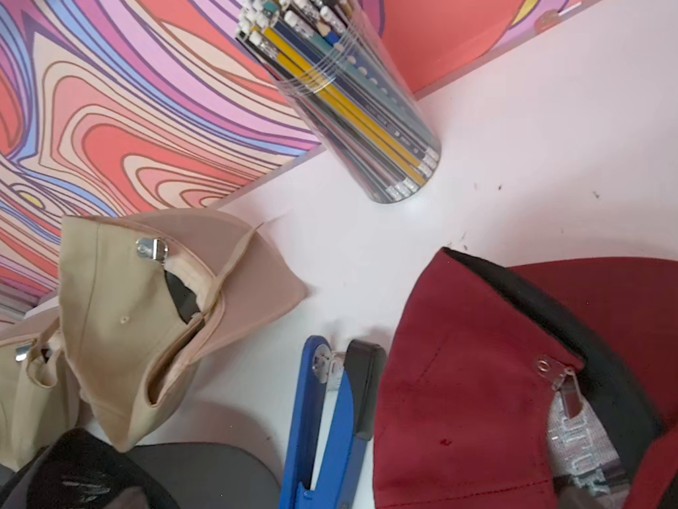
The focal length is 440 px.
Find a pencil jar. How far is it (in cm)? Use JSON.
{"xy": [306, 30], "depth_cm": 29.5}
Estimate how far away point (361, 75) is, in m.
0.331
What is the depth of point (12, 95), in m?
0.513
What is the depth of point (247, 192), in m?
0.587
